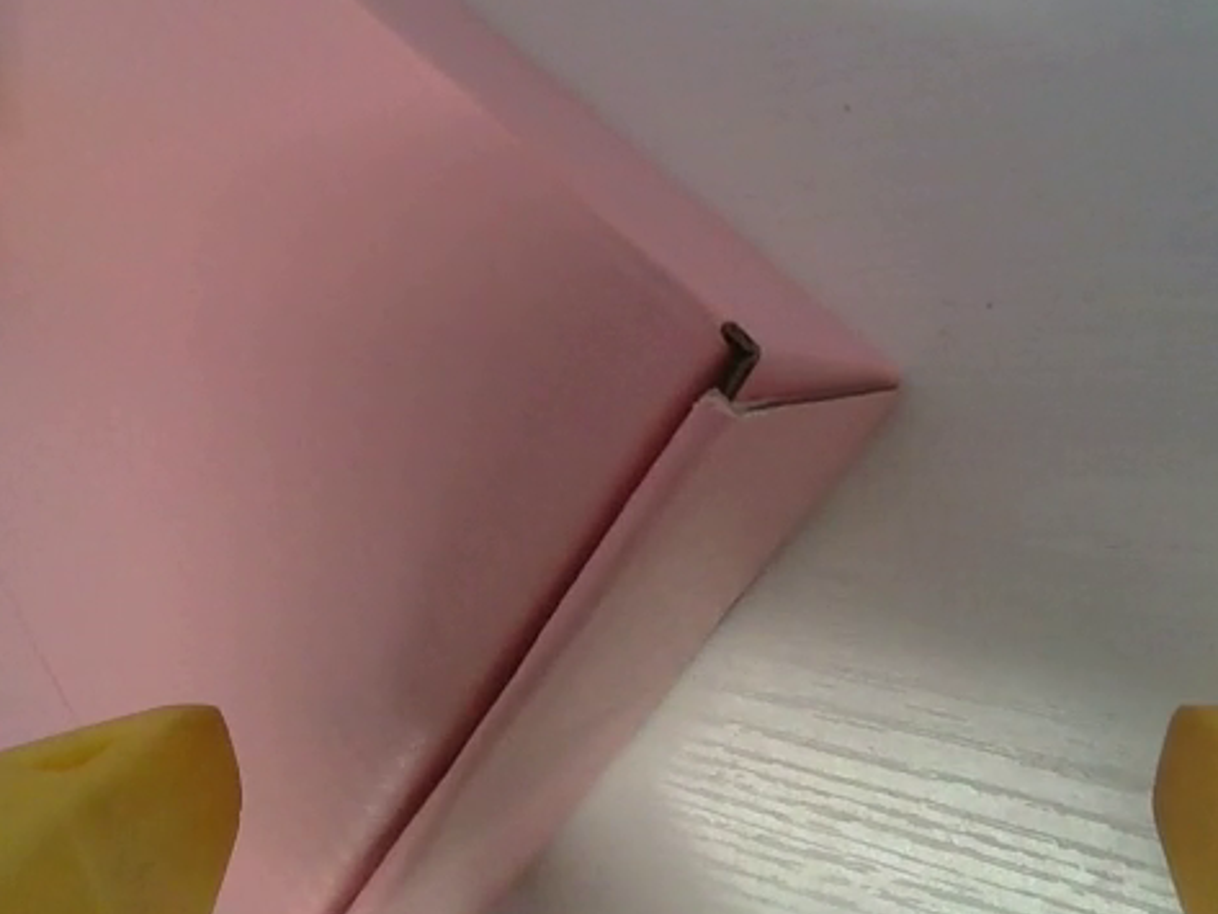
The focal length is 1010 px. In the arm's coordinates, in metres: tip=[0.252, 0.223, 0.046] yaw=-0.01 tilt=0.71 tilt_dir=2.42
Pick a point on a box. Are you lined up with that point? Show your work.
Box: pixel (284, 418)
Going straight down, the gripper lands at: (847, 659)
Error right in the picture ≈ -0.054 m
Error up in the picture ≈ 0.029 m
Picture right, in the arm's axes = (cos(yaw), sin(yaw)) = (cos(-0.01), sin(-0.01)) = (1.000, -0.010)
Picture up, in the arm's axes = (-sin(yaw), cos(yaw)) = (0.010, 1.000)
Move = error right × picture right + error up × picture up = -0.054 × (1.000, -0.010) + 0.029 × (0.010, 1.000) = (-0.054, 0.030) m
New position = tip + move = (0.252, 0.223) + (-0.054, 0.030) = (0.198, 0.253) m
Length of the move = √((-0.054)² + 0.030²) = 0.062 m
Lined up (within 0.02 m)? 0.062 ≥ 0.02, so no
